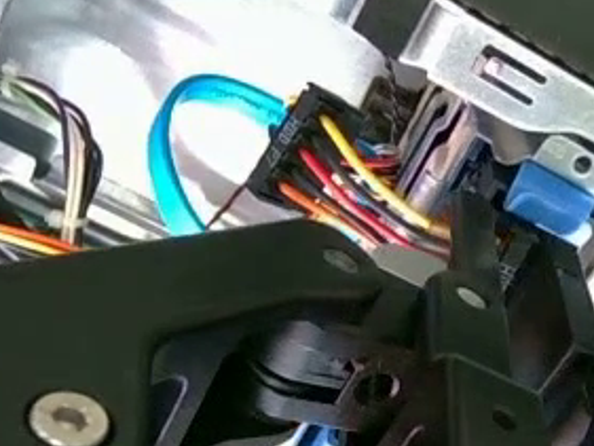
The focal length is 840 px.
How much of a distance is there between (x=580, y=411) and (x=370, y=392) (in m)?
0.03

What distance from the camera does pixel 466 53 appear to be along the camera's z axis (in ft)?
0.45

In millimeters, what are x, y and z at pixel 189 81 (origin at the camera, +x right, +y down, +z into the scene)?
(-22, -30, 192)

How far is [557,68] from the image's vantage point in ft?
0.44

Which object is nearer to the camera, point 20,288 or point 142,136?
point 20,288

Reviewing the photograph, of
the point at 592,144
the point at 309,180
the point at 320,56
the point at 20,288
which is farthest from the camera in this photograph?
the point at 320,56

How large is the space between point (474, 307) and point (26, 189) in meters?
0.25

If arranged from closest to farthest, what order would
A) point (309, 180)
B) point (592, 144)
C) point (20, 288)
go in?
point (20, 288)
point (592, 144)
point (309, 180)

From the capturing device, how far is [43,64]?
12.85 inches

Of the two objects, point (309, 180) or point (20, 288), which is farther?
point (309, 180)

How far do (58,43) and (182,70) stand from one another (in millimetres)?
44

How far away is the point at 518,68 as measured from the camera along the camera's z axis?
135 mm

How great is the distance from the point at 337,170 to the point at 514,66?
0.04m

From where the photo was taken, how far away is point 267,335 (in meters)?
0.10

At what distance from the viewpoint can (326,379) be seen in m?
0.11

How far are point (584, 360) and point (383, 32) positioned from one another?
0.201 ft

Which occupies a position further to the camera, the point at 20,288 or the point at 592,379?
the point at 592,379

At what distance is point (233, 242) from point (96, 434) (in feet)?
0.13

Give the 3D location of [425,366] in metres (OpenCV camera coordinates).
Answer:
(0.016, 0.018, 0.102)

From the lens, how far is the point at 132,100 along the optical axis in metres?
0.33

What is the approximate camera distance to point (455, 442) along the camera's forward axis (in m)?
0.08

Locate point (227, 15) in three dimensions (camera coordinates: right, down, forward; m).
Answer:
(-0.023, -0.072, 0.310)

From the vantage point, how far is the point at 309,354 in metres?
0.11
